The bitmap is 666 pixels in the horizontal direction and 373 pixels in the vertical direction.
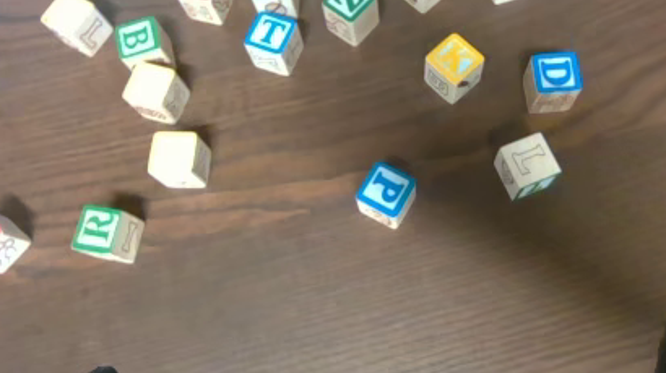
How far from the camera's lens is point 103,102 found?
422mm

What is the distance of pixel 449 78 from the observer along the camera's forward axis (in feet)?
1.174

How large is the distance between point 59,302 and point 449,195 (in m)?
0.277

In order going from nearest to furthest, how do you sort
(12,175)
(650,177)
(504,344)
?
1. (504,344)
2. (650,177)
3. (12,175)

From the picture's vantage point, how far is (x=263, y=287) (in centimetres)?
35.8

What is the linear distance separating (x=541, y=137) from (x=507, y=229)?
65 millimetres

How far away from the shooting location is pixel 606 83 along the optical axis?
1.225ft

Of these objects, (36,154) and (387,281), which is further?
(36,154)

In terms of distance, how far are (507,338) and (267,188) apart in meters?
0.192

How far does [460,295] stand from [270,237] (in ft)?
0.443

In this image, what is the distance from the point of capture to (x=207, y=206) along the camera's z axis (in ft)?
1.255

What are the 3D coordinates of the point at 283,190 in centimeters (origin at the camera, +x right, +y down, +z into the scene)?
(-3.4, 0.3, 37.9)

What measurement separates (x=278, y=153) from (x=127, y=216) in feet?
0.359

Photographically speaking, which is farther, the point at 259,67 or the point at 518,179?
the point at 259,67

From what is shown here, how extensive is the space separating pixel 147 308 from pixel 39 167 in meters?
0.140

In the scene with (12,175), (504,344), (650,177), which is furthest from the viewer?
(12,175)

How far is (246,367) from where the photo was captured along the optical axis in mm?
342

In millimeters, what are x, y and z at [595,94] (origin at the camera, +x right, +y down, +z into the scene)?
(192, -67, 372)

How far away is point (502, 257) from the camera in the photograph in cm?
34.2

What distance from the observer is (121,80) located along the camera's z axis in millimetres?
427

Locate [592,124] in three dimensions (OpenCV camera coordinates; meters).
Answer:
(0.186, -0.045, 0.364)

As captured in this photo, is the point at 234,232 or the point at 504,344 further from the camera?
the point at 234,232

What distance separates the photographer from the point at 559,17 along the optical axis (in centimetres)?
39.7
